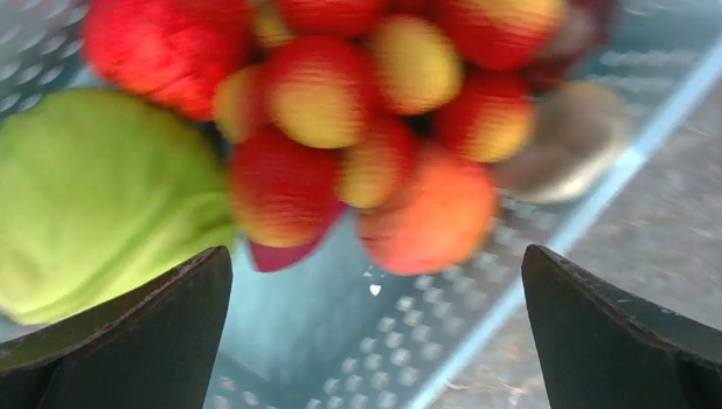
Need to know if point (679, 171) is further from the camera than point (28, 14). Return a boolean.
True
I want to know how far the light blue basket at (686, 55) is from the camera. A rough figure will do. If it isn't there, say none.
About 0.20 m
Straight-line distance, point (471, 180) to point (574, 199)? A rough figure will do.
About 0.04 m
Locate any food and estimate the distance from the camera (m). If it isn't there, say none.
(347, 90), 0.16 m
